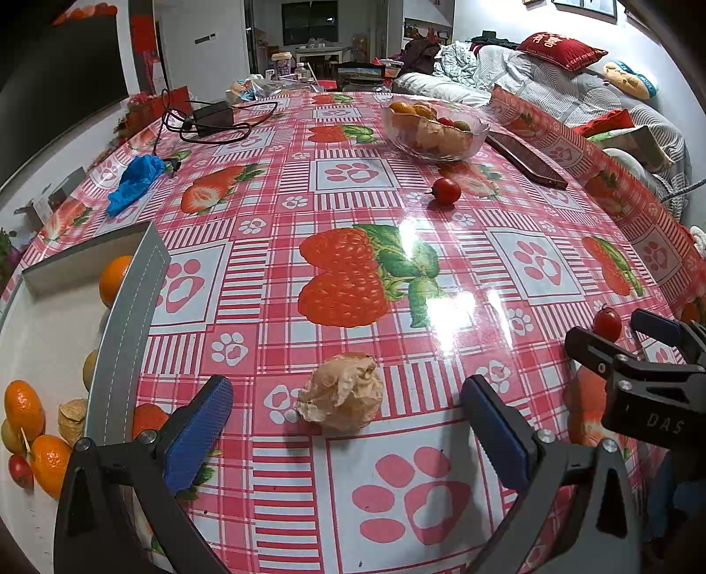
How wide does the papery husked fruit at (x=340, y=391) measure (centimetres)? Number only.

2.7

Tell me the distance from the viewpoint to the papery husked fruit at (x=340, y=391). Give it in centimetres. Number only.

8.3

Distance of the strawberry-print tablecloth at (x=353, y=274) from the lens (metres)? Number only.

0.150

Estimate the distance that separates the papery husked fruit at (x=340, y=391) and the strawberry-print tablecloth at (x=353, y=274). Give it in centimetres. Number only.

8.0

